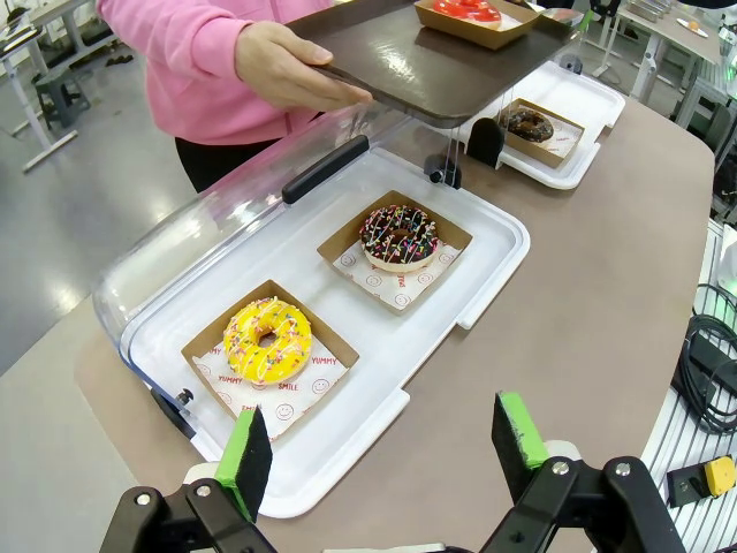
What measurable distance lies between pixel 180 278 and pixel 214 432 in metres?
0.182

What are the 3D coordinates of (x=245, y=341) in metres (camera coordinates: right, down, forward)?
(-0.125, 0.060, 0.411)

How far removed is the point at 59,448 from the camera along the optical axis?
1.111m

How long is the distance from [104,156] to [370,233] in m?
2.447

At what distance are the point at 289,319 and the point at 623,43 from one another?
15.676 ft

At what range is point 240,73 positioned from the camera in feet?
1.206

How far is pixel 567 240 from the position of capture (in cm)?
53.9

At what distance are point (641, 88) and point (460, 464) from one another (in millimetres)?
2270

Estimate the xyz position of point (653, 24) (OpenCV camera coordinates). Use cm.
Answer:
(139.8, -126.2, 140.2)

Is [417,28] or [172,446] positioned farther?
[417,28]

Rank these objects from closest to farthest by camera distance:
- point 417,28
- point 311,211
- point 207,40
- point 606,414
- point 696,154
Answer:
point 207,40 < point 606,414 < point 417,28 < point 311,211 < point 696,154

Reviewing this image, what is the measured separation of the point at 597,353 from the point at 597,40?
4.193 m

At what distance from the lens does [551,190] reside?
597mm

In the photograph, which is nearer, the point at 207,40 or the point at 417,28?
the point at 207,40

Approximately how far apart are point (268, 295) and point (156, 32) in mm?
360

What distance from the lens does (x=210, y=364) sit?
0.428 meters

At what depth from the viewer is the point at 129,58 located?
3.067m

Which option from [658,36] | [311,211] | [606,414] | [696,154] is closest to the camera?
[606,414]

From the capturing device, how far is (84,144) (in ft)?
7.398

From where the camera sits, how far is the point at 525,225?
555 millimetres

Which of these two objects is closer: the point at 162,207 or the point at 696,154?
the point at 696,154

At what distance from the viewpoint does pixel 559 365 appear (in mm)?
433

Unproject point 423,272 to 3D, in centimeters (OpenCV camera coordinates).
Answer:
(6.7, -1.2, 49.8)
